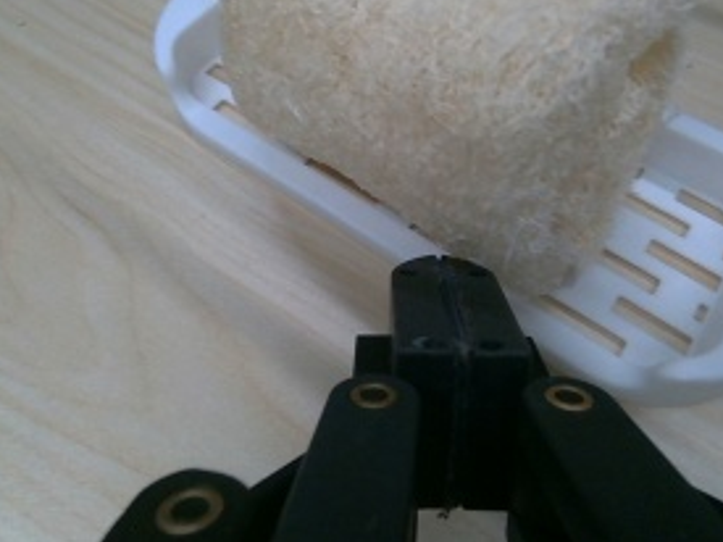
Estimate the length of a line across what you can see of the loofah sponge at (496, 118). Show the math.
Actual size ≈ 7.9 cm
Edges: (251, 118), (658, 118)
Apparent size = 658 - 251 = 407 px
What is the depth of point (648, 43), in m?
0.089
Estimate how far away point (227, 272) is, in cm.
13.1
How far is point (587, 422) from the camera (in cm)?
6.4
